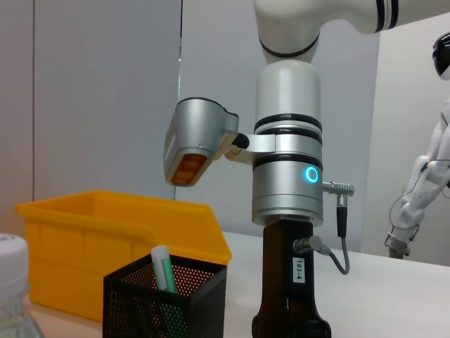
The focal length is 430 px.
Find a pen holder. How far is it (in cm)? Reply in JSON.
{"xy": [139, 310], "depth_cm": 30.8}
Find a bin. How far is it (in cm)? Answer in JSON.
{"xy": [81, 236], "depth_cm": 46.3}
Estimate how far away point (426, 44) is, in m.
2.40
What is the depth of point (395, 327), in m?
0.51
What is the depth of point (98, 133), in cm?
68.1
